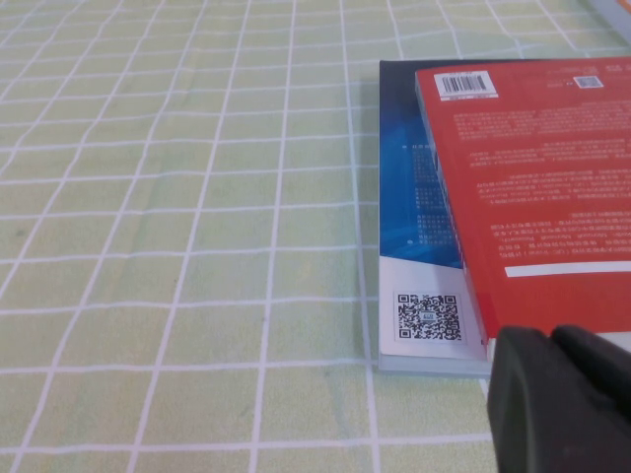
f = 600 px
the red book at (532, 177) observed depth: 32.1 centimeters
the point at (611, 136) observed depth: 34.4 centimeters
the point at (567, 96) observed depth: 38.2 centimeters
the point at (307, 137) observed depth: 42.7 centimeters
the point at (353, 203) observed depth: 36.5 centimeters
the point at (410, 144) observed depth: 37.7 centimeters
